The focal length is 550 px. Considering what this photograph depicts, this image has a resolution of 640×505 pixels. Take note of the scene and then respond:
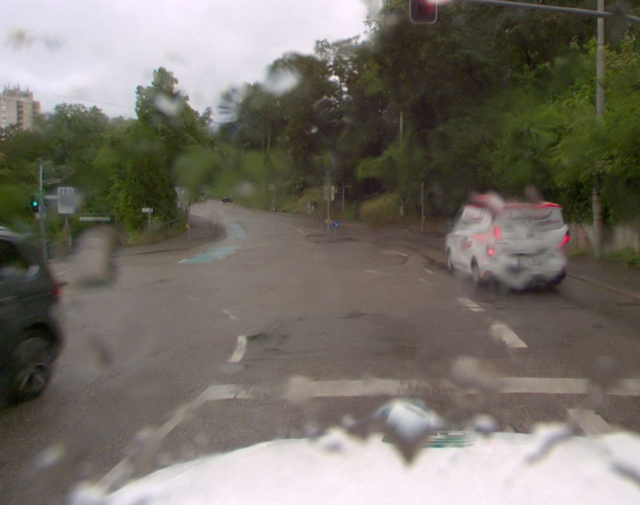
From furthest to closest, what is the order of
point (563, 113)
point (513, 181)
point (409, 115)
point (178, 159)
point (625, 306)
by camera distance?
point (178, 159), point (409, 115), point (513, 181), point (563, 113), point (625, 306)

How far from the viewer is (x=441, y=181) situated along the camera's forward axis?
3588cm

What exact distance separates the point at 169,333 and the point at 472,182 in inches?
851

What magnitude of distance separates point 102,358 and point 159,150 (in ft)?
107

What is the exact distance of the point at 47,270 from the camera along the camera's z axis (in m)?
6.16

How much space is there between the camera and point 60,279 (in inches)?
251

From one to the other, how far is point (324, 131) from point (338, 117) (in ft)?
7.43

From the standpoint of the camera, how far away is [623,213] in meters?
15.2

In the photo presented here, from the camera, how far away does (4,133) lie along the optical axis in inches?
3344

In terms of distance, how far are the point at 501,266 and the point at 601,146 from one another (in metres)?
7.39

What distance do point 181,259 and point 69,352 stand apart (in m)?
19.3

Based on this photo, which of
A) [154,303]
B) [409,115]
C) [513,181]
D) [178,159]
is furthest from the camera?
[178,159]

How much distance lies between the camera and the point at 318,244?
29247 mm

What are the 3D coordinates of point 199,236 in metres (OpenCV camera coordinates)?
(-7.53, -1.13, 38.24)

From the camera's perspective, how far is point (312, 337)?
799 centimetres

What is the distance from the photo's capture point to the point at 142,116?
4192 cm

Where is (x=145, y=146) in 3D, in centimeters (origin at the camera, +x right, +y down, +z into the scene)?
(-1094, -691, 3818)

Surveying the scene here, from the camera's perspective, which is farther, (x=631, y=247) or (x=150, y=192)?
(x=150, y=192)

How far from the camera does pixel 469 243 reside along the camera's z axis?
1258cm

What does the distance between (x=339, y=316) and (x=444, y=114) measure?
1055 inches

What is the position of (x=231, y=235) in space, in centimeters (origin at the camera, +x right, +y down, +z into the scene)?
(-567, -120, 3948)

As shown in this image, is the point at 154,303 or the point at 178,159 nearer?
the point at 154,303
